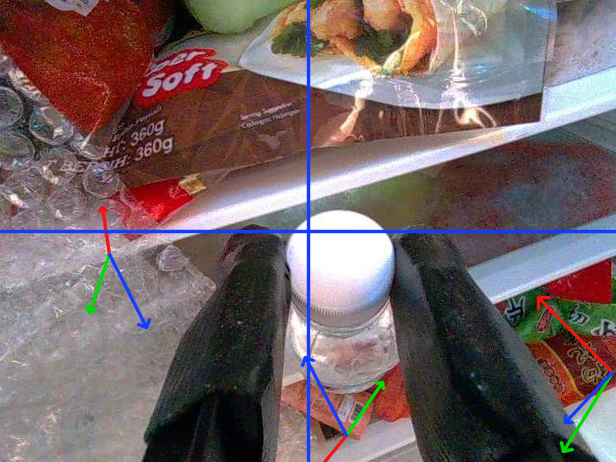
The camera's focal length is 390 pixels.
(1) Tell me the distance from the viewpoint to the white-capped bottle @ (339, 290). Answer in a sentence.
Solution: I'd estimate 9.0 cm.
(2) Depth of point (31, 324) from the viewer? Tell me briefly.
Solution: Around 14.1 cm.
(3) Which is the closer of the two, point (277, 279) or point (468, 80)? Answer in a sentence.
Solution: Pretty sure it's point (277, 279).
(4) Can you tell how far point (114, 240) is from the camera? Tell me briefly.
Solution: 14.3 cm, roughly.
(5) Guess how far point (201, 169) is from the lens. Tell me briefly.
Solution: 15.2 cm, roughly.
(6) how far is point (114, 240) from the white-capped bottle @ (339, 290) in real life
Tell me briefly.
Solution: Approximately 9.6 cm.
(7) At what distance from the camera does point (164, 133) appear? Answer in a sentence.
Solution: I'd say 15.6 cm.
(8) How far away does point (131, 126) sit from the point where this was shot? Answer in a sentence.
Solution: I'd say 16.1 cm.
